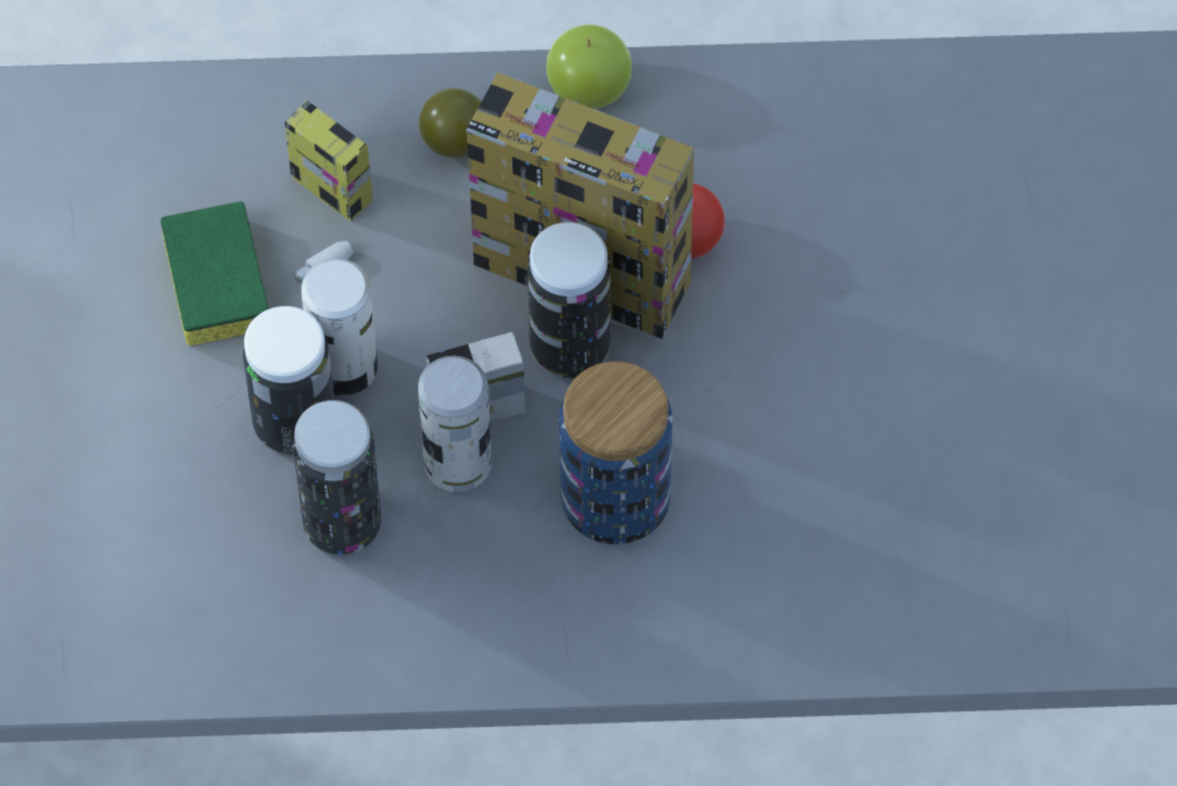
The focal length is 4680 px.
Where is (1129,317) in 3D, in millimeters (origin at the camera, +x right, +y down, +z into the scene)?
(431, -60, 3729)

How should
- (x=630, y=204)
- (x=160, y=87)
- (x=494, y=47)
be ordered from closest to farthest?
1. (x=630, y=204)
2. (x=160, y=87)
3. (x=494, y=47)

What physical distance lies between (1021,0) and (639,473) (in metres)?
1.375

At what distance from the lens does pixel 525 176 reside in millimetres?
3591

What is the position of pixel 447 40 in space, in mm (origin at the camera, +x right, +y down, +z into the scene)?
(-143, -357, 4744)

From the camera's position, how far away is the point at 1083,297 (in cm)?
373.8

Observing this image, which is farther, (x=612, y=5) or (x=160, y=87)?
(x=612, y=5)

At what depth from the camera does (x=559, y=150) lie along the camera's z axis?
3.558 metres

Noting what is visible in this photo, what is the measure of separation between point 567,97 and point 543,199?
0.201 meters

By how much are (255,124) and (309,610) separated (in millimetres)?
442

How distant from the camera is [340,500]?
11.630ft

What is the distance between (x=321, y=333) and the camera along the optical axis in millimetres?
3576

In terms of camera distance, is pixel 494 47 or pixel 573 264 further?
pixel 494 47

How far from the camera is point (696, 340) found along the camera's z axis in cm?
372.1

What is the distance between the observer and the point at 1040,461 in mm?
3669

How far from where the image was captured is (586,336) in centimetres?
364.4

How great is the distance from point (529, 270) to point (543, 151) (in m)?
0.101
